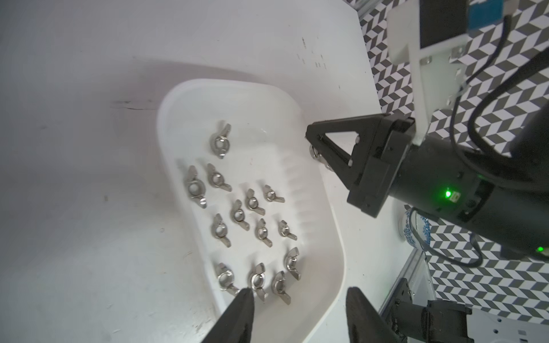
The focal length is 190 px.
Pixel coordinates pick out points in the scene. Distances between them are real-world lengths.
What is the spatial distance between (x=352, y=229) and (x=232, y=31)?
0.356 m

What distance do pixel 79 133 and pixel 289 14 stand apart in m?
0.339

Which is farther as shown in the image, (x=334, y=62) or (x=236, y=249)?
(x=334, y=62)

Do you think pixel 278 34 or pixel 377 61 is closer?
pixel 278 34

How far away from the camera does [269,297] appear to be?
8.95 inches

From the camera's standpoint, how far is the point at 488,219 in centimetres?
13.1

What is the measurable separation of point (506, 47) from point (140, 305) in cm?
72.6

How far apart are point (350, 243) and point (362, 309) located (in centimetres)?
30.9

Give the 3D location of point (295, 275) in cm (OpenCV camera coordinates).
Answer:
(1.2, 11.5, 24.7)

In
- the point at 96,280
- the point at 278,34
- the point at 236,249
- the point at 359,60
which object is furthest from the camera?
the point at 359,60

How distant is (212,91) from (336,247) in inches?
8.46

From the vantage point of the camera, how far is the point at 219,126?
0.715 ft

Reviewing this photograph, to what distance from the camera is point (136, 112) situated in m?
0.170

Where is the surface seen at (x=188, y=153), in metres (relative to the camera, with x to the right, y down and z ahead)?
(-0.098, -0.025, 0.193)

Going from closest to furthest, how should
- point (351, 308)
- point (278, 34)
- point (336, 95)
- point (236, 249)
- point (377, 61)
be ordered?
point (351, 308) → point (236, 249) → point (278, 34) → point (336, 95) → point (377, 61)

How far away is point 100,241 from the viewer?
5.72 inches

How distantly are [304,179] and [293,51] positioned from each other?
0.216 meters

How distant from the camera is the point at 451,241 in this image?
1.824ft

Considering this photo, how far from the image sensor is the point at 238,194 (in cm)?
22.2

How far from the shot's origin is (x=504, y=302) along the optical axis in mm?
503

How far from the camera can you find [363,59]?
0.508 meters

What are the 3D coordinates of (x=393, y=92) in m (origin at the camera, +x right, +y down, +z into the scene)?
(0.308, -0.237, 0.556)

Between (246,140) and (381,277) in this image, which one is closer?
(246,140)
